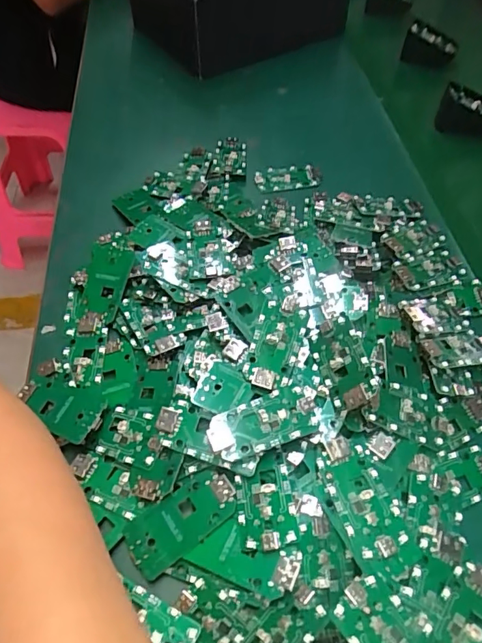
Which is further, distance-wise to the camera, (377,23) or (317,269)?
(377,23)

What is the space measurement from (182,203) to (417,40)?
1.449ft

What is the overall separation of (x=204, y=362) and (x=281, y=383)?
5.3 cm

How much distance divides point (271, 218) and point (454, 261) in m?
0.153

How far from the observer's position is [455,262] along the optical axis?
38.1 centimetres

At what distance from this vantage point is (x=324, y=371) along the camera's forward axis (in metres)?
0.301

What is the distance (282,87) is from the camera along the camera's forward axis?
590mm

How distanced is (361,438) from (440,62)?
1.937 ft

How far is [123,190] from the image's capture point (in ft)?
1.557

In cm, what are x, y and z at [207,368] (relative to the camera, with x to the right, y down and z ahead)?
(-2.1, 3.0, 30.4)

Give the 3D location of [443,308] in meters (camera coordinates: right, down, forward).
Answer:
(0.150, -0.009, 0.352)

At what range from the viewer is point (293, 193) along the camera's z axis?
1.480 feet

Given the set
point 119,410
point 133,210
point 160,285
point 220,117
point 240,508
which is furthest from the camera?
point 220,117

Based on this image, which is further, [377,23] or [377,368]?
[377,23]

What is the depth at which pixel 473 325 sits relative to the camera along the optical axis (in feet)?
1.168

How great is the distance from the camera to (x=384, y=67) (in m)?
0.898

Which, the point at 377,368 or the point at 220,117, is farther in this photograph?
the point at 220,117

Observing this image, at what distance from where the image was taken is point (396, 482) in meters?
0.275

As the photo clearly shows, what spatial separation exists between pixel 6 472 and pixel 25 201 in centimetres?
158.7

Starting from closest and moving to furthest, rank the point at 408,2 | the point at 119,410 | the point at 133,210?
the point at 119,410
the point at 133,210
the point at 408,2

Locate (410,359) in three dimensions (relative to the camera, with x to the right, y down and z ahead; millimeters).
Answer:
(112, 25, 314)

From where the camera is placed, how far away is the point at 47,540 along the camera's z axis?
18.6cm

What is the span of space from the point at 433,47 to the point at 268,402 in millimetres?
594
